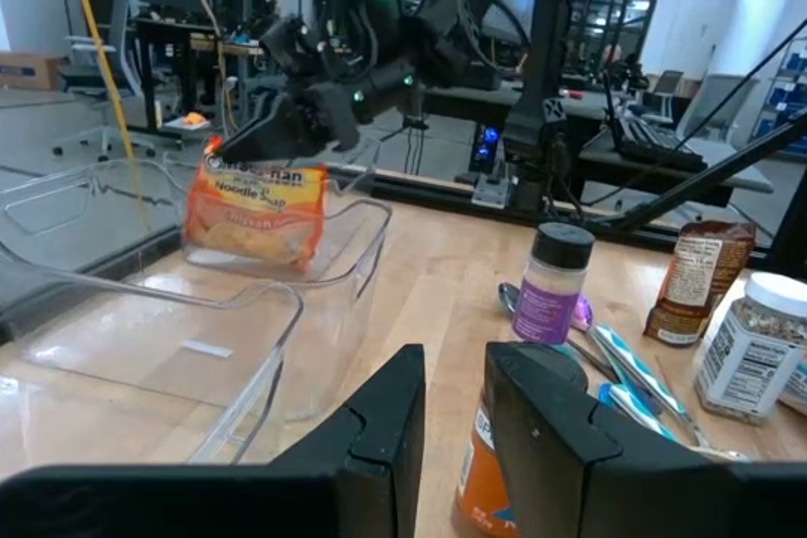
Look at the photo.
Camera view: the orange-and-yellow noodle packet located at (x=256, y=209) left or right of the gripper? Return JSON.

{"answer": "left"}

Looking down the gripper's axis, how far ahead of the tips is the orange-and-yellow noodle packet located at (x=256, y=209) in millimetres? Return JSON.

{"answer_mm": 325}

